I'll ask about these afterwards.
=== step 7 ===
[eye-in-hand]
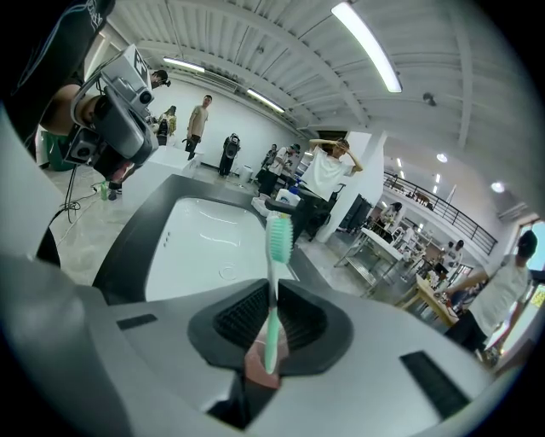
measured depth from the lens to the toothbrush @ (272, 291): 10 cm
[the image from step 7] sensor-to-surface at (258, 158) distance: 430 cm
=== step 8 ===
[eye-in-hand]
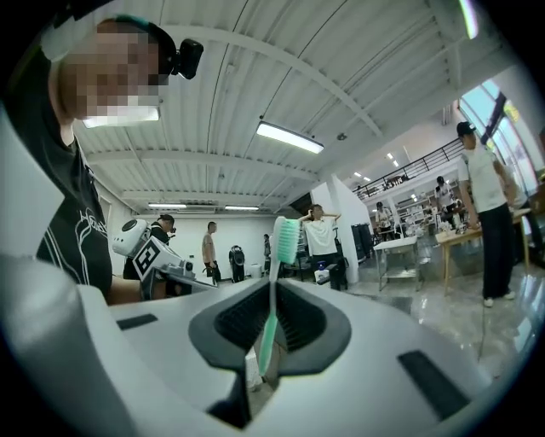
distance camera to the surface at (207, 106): 120 cm
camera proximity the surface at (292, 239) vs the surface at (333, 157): The surface at (292, 239)
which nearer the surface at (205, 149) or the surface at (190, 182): The surface at (205, 149)
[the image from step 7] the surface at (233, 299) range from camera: 7 cm
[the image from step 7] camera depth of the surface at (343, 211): 221 cm
